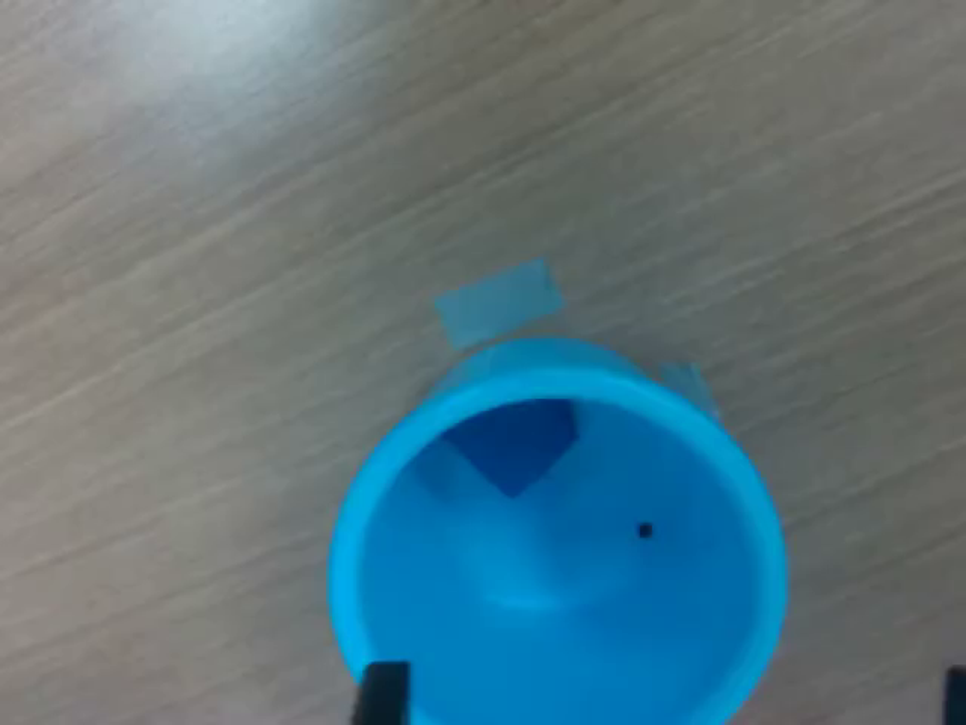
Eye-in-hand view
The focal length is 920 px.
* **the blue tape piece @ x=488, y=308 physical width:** 16 mm
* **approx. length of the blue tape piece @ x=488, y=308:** 33 mm
